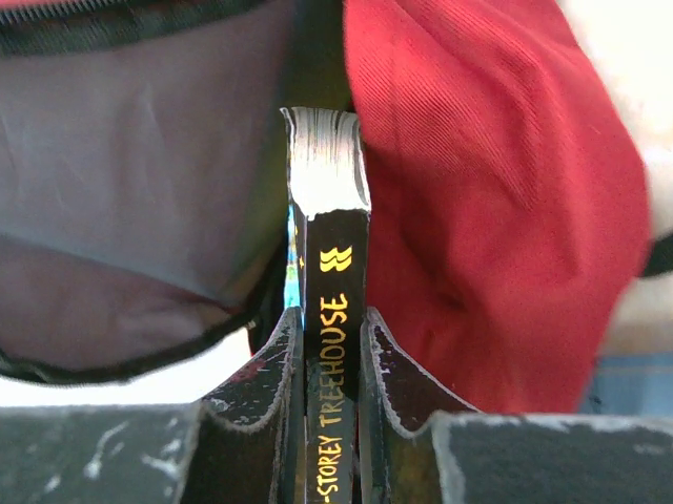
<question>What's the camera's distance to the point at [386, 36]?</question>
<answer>approx. 14.2 centimetres</answer>
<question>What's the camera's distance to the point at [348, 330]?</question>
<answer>approx. 11.7 centimetres</answer>
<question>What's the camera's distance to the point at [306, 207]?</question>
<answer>approx. 10.6 centimetres</answer>
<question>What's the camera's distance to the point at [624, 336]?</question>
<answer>approx. 21.9 centimetres</answer>
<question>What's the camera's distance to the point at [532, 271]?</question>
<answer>approx. 15.1 centimetres</answer>
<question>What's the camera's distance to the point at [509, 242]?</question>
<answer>approx. 15.5 centimetres</answer>
